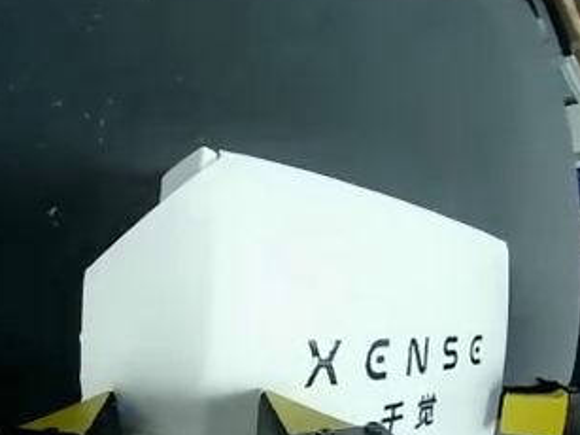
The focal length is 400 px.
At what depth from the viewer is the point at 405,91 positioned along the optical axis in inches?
9.80

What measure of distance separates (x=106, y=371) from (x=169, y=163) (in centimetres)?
8.1

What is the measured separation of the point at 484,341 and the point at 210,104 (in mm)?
184

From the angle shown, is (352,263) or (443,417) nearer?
(352,263)

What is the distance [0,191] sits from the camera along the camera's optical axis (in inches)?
4.27

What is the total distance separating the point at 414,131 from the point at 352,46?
6.6cm

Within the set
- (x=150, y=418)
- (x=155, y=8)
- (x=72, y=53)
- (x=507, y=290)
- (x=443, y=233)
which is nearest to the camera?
(x=150, y=418)

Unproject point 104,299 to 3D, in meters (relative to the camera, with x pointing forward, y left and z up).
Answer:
(0.112, 0.057, -0.025)

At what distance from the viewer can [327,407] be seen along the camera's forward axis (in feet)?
0.423

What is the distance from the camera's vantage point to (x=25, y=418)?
4.01 inches

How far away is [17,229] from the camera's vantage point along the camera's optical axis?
11.1cm

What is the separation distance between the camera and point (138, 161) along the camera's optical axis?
0.140m

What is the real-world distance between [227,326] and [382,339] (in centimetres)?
6.6

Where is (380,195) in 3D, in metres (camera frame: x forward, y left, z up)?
(0.155, -0.036, 0.009)

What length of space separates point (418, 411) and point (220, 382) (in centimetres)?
10.0

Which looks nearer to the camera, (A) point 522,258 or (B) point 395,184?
(B) point 395,184

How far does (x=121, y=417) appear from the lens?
0.337 feet

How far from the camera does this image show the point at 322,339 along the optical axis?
0.426 feet

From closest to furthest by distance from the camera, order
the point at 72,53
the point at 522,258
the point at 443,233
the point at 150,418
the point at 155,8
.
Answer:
the point at 150,418 < the point at 72,53 < the point at 155,8 < the point at 443,233 < the point at 522,258

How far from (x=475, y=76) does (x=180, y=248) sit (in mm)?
335

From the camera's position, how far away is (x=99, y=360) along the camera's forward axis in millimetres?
108

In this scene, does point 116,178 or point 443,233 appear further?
point 443,233

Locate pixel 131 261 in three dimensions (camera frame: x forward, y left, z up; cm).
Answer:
(11.1, 4.7, -1.3)
